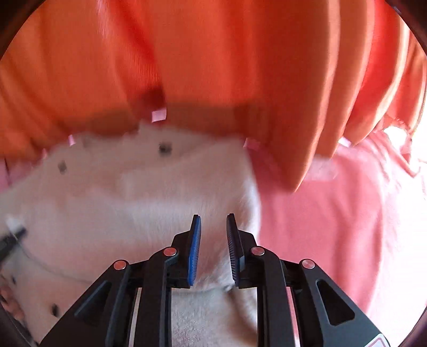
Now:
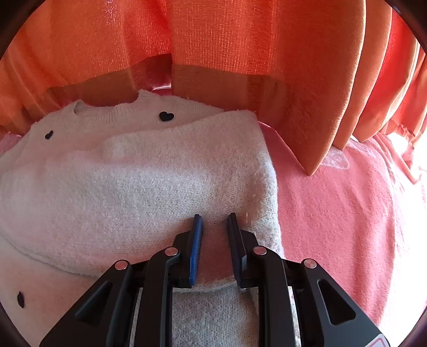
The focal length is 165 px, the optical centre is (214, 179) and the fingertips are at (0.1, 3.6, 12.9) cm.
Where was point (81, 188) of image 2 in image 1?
[103, 220]
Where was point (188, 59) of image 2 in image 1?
[178, 95]
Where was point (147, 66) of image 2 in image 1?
[143, 99]
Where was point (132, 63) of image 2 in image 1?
[129, 100]
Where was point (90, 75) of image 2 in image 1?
[92, 111]
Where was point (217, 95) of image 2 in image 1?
[208, 124]
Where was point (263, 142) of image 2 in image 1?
[249, 168]
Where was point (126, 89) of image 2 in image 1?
[126, 123]
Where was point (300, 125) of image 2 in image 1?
[282, 146]
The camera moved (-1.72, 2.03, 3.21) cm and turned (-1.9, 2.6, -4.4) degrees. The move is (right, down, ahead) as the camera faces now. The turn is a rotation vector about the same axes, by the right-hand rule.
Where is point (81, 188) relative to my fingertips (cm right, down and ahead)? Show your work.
Match in image 1: (103, 220)
Lens distortion: too large to triangulate
Estimated depth ≈ 10.9 cm
Right of the camera ≈ -11.7 cm
Down from the camera ≈ 0.8 cm
Offset = (right, down, depth) - fingertips = (-11.7, 0.8, 10.9) - (0.1, 3.6, 12.9) = (-11.8, -2.8, -2.0) cm
Between the fingers? no
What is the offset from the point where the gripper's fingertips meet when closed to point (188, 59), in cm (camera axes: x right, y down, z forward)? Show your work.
Match in image 1: (178, 95)
Lens distortion: too large to triangulate
Estimated depth ≈ 15.6 cm
Right of the camera ≈ -3.1 cm
Down from the camera ≈ -14.2 cm
Offset = (right, down, depth) - fingertips = (-3.1, -14.2, 15.6) - (0.1, 3.6, 12.9) = (-3.2, -17.8, 2.7) cm
Between the fingers? no
